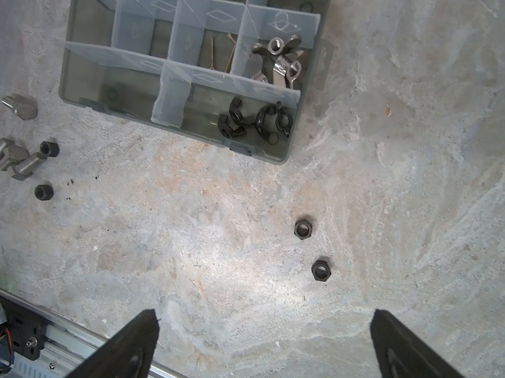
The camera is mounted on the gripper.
### Checking alignment with the black hex nut @ 44,192: does the arm go left or right?
Left, that's it.

### Along the approach axis only, how far from the fingertips to the black hex nut @ 44,192?
The black hex nut @ 44,192 is 24.9 centimetres ahead.

